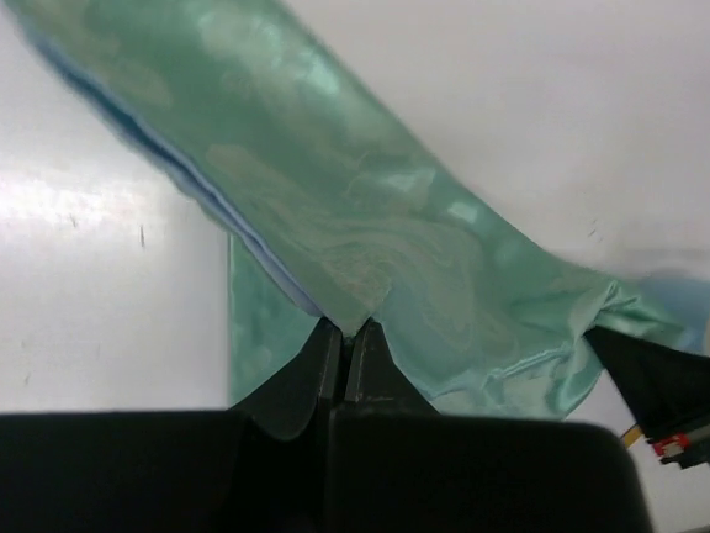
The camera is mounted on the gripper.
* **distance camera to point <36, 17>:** 32.0 cm
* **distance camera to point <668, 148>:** 51.1 cm
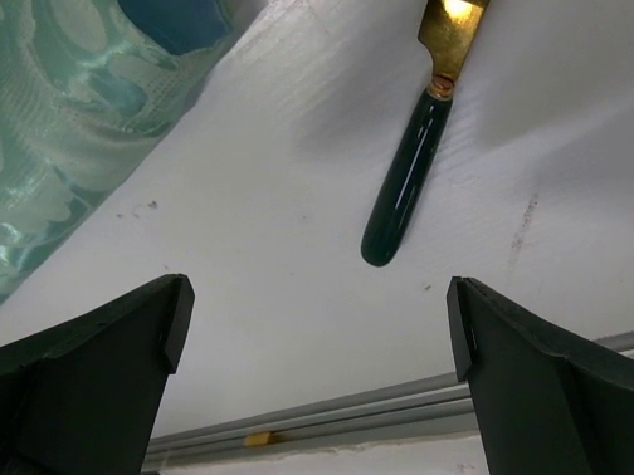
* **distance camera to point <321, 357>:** 28.6 cm
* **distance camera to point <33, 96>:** 16.7 cm
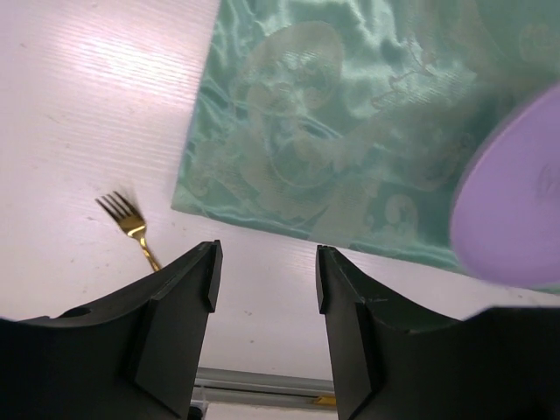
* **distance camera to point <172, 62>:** 28.8 cm
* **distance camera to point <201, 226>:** 34.2 cm
